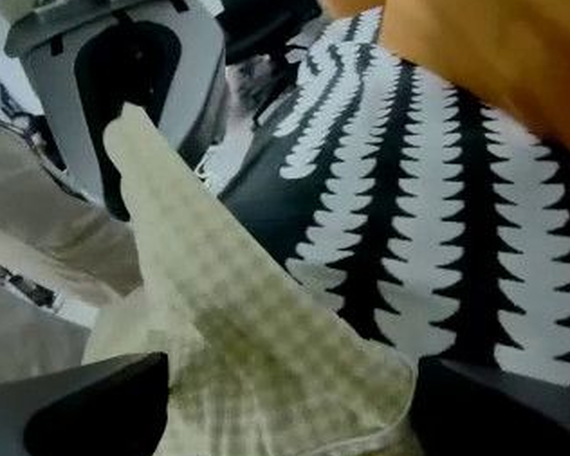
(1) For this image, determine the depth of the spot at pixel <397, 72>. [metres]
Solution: about 0.283 m
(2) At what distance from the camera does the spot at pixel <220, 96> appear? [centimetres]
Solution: about 11.0 cm
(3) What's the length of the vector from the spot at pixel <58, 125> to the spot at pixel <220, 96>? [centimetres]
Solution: about 7.0 cm
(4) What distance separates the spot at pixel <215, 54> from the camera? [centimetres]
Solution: about 10.3 cm
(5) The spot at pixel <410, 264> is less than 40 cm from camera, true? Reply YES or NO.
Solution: YES
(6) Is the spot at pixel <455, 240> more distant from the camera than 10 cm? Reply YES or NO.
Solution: YES
